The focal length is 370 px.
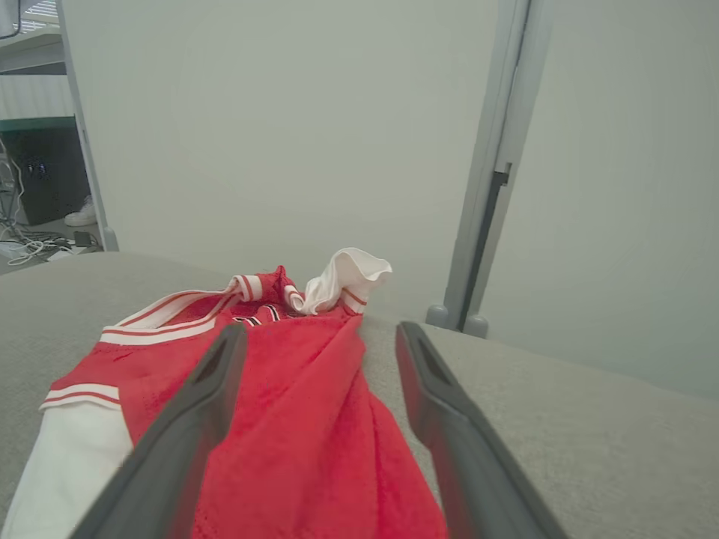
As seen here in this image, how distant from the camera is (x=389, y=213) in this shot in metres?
0.69

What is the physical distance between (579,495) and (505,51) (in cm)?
57.1

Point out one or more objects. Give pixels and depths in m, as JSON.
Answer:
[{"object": "jersey", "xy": [292, 404], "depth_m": 0.210}]

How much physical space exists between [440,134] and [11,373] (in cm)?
62.8

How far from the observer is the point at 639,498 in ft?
0.69

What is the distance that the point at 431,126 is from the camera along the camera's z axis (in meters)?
0.63

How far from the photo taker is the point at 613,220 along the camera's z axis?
569 mm

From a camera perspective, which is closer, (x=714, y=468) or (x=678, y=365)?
(x=714, y=468)

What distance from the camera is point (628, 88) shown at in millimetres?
526

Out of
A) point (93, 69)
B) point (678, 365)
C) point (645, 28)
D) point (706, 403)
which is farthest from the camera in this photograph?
point (93, 69)

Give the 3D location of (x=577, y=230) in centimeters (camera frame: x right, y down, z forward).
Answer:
(31.9, -5.7, 59.0)

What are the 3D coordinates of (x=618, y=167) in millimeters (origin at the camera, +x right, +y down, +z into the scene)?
(351, -138, 552)

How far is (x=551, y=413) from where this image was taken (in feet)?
0.91

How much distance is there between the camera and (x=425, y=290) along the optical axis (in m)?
0.71

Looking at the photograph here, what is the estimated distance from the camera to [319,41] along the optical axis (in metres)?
0.66

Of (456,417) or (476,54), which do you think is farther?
(476,54)

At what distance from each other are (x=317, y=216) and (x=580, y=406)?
56.5 cm

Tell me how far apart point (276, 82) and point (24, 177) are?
162.5 cm
